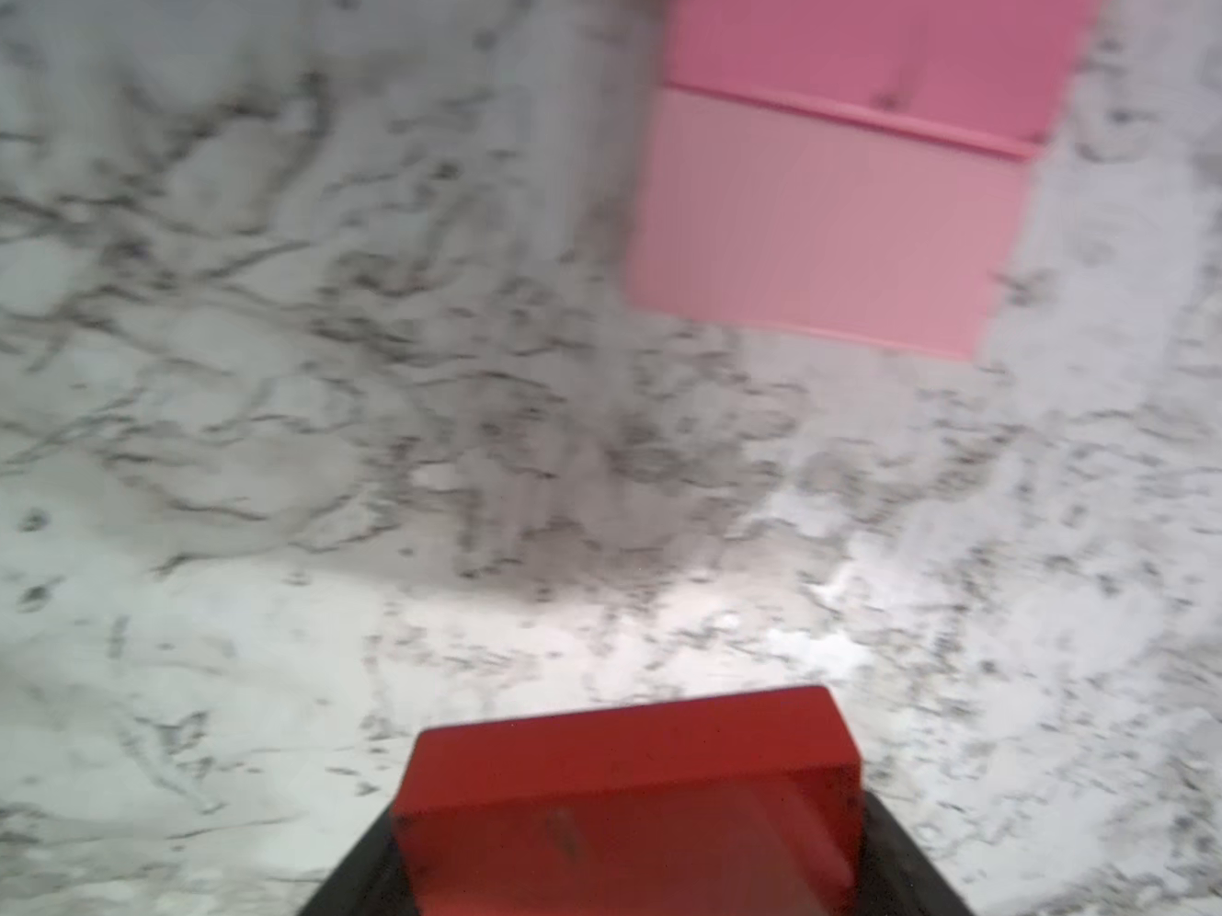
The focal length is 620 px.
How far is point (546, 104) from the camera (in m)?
0.098
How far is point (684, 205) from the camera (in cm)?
9.2
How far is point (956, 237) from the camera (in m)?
0.096
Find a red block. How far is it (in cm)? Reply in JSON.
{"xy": [588, 832], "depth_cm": 7.7}
